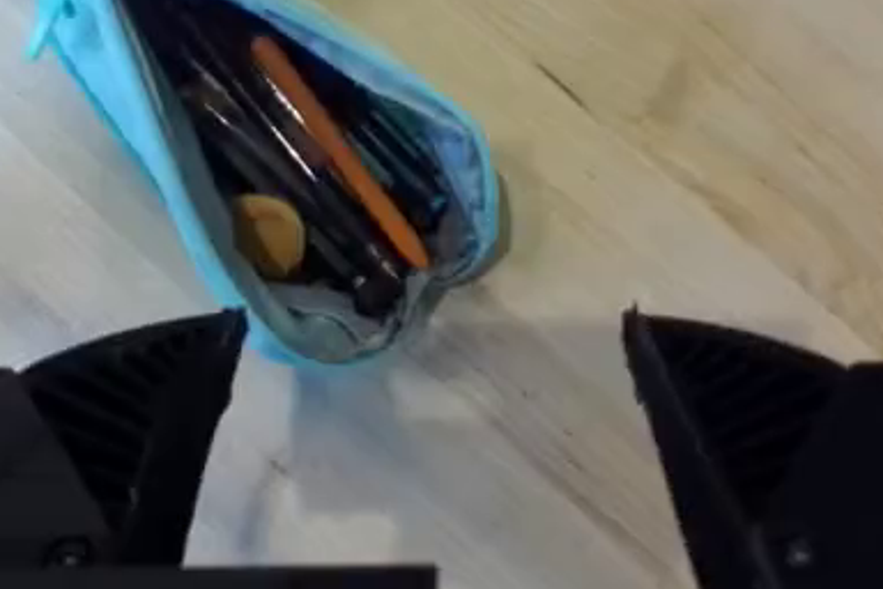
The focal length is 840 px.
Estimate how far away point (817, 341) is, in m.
0.367
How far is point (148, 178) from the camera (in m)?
0.382
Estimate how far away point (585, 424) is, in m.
0.368
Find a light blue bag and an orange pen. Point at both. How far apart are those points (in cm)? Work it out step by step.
Light blue bag: pixel (311, 332), depth ≈ 30.8 cm
Orange pen: pixel (320, 127), depth ≈ 33.9 cm
Difference across the image ≈ 8.0 cm
Depth difference = 33.9 - 30.8 = 3.1 cm
Straight-line distance = √(difference across the image² + depth difference²) = √(8.0² + 3.1²) = 8.6 cm
